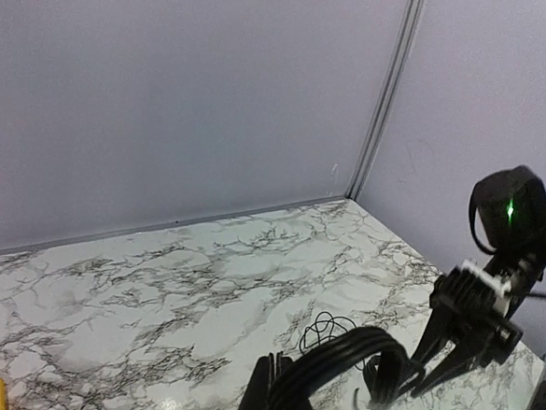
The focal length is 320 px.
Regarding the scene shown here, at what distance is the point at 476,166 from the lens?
0.64 metres

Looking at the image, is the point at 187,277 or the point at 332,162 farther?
the point at 332,162

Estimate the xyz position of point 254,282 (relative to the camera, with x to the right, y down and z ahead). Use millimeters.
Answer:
(-33, 137, 547)

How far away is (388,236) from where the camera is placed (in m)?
0.78

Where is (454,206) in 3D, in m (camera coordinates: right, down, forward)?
(0.452, 0.004, 0.700)

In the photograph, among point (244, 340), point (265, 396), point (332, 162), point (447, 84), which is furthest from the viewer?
point (332, 162)

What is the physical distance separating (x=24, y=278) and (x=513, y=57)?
106.2cm

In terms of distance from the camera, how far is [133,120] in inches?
19.64

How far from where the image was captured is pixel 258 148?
680 millimetres

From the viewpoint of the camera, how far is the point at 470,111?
0.63 metres

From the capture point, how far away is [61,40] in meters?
0.36

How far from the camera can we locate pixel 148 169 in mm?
565

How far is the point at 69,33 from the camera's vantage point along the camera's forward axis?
361 millimetres

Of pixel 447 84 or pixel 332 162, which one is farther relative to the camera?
pixel 332 162

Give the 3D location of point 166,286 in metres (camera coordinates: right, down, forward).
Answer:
(-0.176, 0.134, 0.491)

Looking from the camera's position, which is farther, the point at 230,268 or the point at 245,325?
the point at 230,268

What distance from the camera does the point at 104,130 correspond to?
477mm

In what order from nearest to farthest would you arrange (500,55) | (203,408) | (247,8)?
(203,408) < (247,8) < (500,55)

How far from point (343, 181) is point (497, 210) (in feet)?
2.23

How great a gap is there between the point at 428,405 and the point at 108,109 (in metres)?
0.70

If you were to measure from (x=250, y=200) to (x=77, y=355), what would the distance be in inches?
20.05

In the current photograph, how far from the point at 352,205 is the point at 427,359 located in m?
0.65

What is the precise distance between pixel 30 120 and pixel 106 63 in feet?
0.52
